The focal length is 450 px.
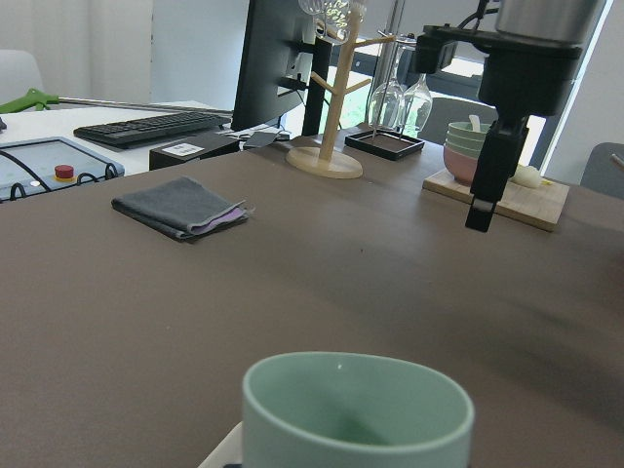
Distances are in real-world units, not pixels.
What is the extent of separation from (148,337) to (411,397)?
0.256 metres

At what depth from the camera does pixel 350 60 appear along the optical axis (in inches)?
30.67

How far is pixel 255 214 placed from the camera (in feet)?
2.014

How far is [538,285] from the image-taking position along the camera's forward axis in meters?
0.576

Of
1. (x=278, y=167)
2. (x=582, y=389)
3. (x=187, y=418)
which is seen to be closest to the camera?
(x=187, y=418)

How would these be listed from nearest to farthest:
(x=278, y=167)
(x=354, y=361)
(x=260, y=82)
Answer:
1. (x=354, y=361)
2. (x=278, y=167)
3. (x=260, y=82)

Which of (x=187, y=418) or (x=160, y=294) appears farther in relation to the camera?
(x=160, y=294)

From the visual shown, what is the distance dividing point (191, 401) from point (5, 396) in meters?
0.117

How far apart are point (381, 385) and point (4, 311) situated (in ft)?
1.072

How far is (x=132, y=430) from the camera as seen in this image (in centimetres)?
28.4

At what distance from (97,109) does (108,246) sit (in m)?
1.024

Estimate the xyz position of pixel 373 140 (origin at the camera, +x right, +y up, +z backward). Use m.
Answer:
(0.148, 0.231, -1.093)

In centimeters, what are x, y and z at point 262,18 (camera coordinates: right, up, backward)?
(-8.9, 38.9, -80.7)

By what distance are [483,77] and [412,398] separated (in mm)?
404

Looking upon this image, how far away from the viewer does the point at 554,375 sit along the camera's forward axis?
41.4 centimetres

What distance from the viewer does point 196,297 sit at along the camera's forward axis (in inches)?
16.55

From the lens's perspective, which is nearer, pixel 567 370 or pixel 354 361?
pixel 354 361

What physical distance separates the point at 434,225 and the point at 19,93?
5.851 feet

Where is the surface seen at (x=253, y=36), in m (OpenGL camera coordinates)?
(-0.104, 0.350, -0.792)

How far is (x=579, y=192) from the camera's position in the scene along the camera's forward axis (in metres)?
1.053

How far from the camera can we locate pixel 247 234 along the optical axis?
55.3 cm

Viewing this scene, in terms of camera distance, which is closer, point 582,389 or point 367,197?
point 582,389

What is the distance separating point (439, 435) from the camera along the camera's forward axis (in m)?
0.161
